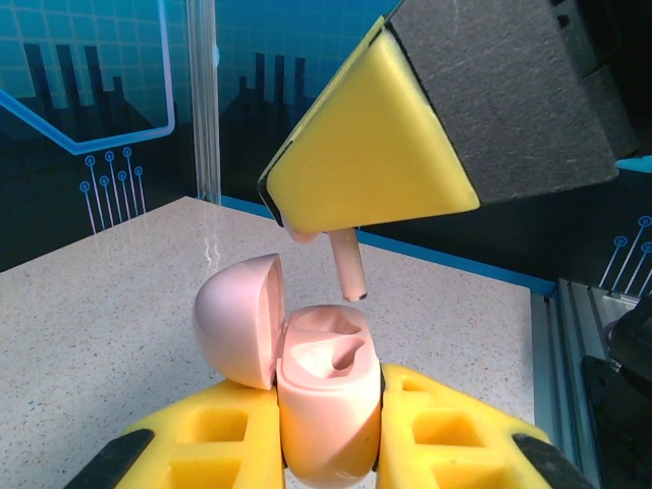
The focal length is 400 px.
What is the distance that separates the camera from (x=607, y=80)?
0.278 feet

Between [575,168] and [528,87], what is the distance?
18mm

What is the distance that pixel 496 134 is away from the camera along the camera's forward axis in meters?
0.072

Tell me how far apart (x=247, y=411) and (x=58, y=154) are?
680 mm

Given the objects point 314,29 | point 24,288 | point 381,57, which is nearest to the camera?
point 381,57

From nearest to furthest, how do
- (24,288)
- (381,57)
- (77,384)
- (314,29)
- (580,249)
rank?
(381,57)
(77,384)
(24,288)
(580,249)
(314,29)

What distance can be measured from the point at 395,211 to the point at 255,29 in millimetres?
780

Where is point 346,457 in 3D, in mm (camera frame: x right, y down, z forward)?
(4, 38, 71)

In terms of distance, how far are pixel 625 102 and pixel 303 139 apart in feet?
0.235

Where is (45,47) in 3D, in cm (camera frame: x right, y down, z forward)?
(-39.0, -27.4, 54.6)

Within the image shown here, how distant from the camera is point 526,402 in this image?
42.1 centimetres

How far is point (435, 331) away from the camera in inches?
20.43

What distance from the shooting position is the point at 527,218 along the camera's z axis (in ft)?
2.161

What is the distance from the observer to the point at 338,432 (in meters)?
0.069

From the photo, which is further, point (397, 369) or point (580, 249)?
point (580, 249)

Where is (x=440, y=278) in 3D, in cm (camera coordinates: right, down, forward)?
(18.5, 5.6, 64.1)

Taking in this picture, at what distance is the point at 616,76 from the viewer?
0.280 feet

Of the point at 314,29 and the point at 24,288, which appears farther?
the point at 314,29

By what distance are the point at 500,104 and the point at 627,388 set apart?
0.429m

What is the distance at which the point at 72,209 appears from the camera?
637mm

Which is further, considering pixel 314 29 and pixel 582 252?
pixel 314 29

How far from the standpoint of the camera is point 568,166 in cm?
7.6

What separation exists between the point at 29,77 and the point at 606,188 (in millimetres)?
845
